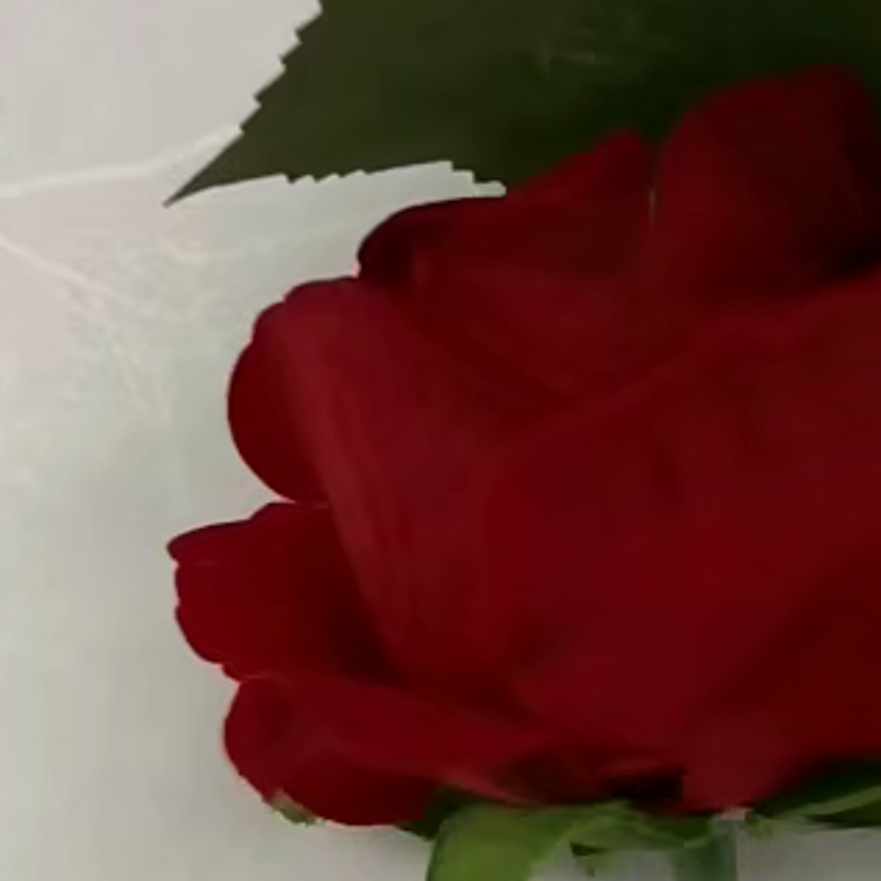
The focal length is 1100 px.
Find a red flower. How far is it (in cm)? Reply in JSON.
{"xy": [729, 459], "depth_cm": 8.0}
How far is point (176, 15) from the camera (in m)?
0.149
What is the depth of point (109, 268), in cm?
15.1
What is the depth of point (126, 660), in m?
0.152
